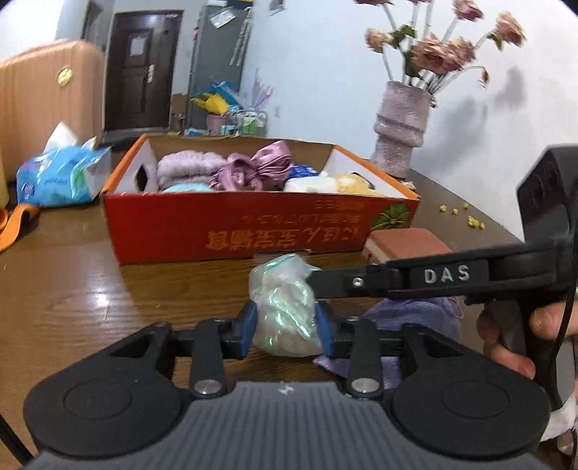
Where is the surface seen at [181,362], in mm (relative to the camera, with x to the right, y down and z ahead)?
(-67, 76, 148)

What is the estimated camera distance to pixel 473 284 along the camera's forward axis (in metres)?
0.084

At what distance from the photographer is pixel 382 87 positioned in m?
0.888

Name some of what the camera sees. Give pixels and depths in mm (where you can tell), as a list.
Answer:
- red cardboard box (231, 228): 225 mm
- iridescent plastic bag (284, 307): 143 mm
- blue tissue pack (58, 174)
- lilac cloth (415, 318)

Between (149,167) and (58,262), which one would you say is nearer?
(58,262)

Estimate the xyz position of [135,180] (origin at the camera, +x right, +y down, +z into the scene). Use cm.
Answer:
(-16.1, -6.4, 24.8)

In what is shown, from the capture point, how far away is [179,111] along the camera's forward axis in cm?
344.3

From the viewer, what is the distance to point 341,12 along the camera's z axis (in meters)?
0.982

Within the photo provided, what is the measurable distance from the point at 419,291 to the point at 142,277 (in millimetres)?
205

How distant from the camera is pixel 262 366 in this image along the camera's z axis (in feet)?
0.527

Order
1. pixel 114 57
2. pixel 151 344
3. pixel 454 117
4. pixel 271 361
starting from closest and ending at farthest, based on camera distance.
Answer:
pixel 151 344 < pixel 271 361 < pixel 454 117 < pixel 114 57

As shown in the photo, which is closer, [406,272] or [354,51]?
[406,272]

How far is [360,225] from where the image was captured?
0.273 m

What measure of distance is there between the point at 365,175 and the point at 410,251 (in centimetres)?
16.6

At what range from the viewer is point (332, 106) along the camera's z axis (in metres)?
1.202

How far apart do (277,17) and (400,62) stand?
1495 mm

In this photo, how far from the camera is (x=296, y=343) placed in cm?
13.7

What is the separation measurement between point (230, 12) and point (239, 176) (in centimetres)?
291.7
